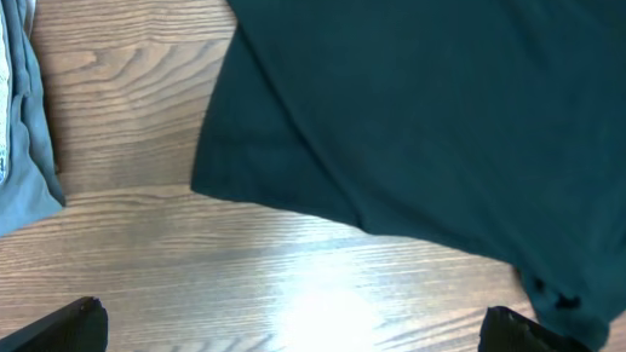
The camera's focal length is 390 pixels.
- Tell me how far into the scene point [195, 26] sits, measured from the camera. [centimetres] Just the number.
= 33.8
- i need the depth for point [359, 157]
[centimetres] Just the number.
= 36.6
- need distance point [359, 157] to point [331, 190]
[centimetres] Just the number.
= 4.0
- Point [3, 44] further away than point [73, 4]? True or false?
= false
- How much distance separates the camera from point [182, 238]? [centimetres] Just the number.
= 36.4
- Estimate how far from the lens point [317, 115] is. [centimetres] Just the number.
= 35.9
